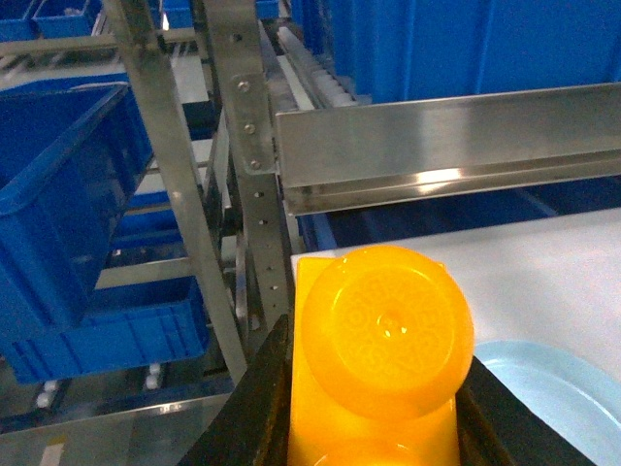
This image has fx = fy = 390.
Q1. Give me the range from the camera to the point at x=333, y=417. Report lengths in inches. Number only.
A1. 2.7

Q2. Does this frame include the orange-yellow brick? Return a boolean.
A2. True

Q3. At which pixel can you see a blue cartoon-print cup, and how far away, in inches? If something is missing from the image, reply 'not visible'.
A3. not visible

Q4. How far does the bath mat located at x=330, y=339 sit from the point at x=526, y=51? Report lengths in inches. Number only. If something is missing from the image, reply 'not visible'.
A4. not visible

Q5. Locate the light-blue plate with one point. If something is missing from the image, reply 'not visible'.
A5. x=552, y=397

